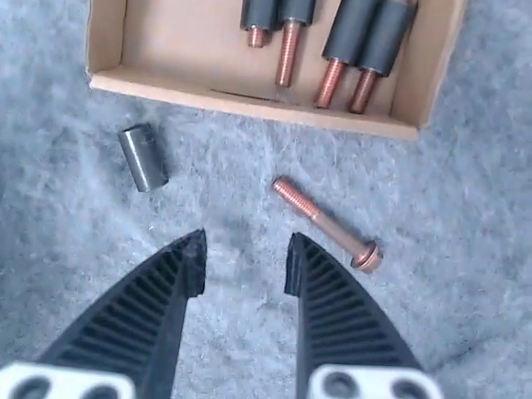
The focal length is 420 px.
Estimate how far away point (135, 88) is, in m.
0.199
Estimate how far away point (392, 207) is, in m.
0.244
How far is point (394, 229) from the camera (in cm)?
24.7
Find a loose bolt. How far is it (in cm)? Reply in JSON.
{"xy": [326, 224], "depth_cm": 24.2}
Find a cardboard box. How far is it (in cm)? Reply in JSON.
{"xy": [106, 23], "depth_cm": 21.5}
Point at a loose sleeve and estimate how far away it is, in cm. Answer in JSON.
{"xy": [144, 157], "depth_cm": 23.0}
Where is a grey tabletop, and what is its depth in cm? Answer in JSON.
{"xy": [27, 233], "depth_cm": 25.6}
